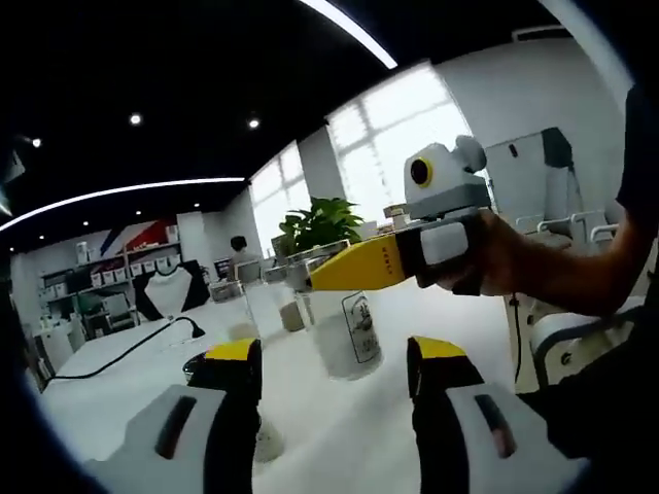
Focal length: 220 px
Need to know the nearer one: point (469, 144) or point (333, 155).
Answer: Point (469, 144) is nearer.
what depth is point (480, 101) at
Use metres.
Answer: Estimated at 1.47m.
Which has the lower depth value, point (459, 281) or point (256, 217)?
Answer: Closer: point (459, 281)
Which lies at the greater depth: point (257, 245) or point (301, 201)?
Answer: My answer is point (257, 245).
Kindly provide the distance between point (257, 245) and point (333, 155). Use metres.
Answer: About 2.54m apart.
